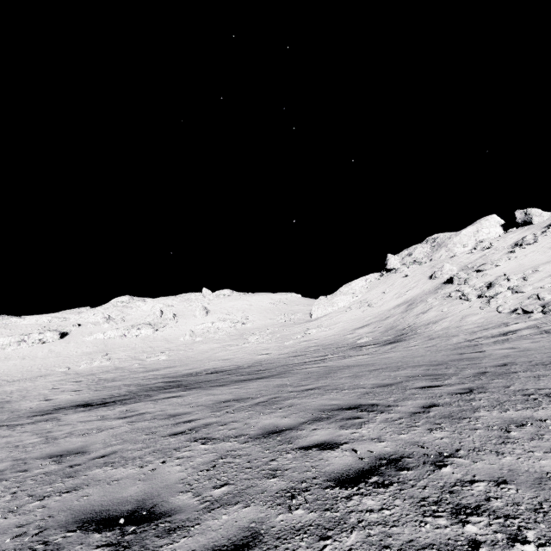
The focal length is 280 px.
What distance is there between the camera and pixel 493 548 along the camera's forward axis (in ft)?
5.64

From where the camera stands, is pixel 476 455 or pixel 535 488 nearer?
pixel 535 488

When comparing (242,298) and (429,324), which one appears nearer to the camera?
(429,324)

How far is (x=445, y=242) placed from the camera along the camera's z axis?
45.1 m

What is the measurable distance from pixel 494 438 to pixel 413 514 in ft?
6.13

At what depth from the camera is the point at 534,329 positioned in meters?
15.1

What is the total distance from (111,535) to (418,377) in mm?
8033

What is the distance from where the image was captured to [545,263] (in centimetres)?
2494

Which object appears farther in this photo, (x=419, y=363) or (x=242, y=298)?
(x=242, y=298)

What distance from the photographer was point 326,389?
7957 millimetres

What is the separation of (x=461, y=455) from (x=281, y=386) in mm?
7626

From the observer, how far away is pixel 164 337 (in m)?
47.2

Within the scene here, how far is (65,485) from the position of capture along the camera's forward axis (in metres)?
3.78

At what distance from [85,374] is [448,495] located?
128 feet

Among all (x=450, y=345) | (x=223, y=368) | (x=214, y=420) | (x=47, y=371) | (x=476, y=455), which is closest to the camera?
(x=476, y=455)

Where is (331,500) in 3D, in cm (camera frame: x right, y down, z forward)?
(51, 202, 247)

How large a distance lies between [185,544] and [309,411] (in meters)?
3.80

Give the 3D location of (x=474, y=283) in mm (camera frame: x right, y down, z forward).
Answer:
(20595, 845, 28469)

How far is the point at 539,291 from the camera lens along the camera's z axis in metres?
20.9

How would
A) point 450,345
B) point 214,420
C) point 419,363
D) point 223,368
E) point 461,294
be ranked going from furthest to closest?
point 461,294 → point 223,368 → point 450,345 → point 419,363 → point 214,420

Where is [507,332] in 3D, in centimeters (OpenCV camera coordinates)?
(1335, 329, 1585)

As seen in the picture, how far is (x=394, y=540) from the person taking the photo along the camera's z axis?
6.21ft

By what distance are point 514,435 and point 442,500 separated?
1781mm
